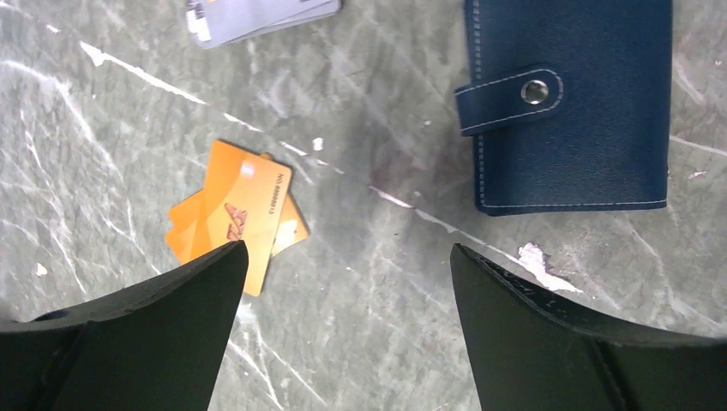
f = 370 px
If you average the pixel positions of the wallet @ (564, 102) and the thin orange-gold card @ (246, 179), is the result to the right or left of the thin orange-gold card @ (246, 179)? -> right
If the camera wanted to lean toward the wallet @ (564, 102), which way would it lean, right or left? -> right
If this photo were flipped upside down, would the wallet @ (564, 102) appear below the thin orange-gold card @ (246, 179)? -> yes
